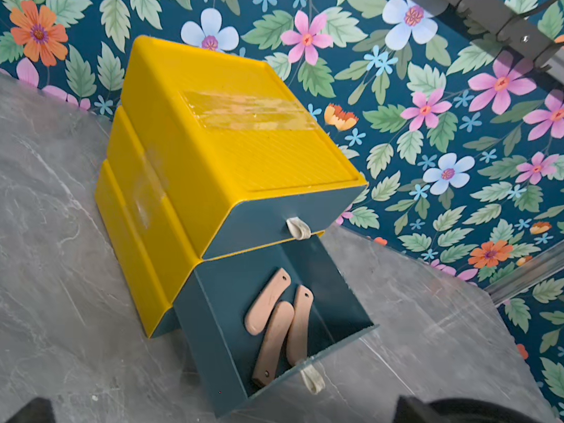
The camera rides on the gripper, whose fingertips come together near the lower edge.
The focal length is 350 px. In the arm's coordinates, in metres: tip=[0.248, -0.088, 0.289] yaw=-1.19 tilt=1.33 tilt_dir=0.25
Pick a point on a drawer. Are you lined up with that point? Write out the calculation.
Drawer: pixel (218, 335)
Spot straight below the gripper: below the image
Offset right in the image: about 0.062 m
Offset up in the image: about 0.114 m
Image right, in the arm's axes = (cos(yaw), sin(yaw)) = (cos(-1.19), sin(-1.19)) = (0.372, -0.928)
Image up, in the arm's axes = (-sin(yaw), cos(yaw)) = (0.928, 0.372)
Move = offset right * image right + offset up * image up = 0.062 * (0.372, -0.928) + 0.114 * (0.928, 0.372) = (0.129, -0.015) m
New position = tip + move = (0.248, -0.088) + (0.129, -0.015) = (0.377, -0.103) m
Distance to move = sqrt(0.129^2 + (-0.015)^2) = 0.130 m
Lined up (within 0.02 m)? 0.130 >= 0.02, so no
